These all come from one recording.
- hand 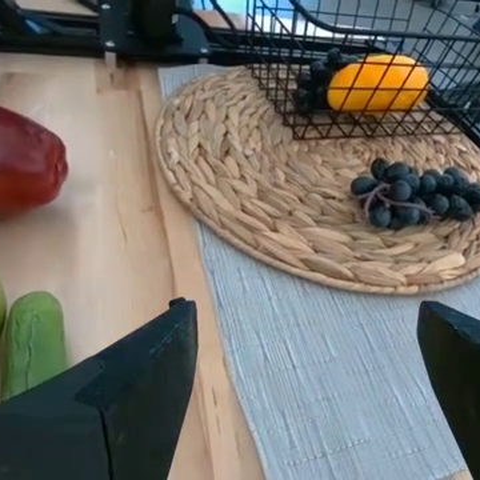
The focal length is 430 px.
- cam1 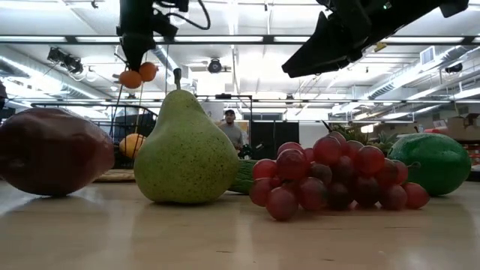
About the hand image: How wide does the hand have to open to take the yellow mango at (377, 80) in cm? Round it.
6
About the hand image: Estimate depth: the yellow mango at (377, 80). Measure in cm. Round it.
43
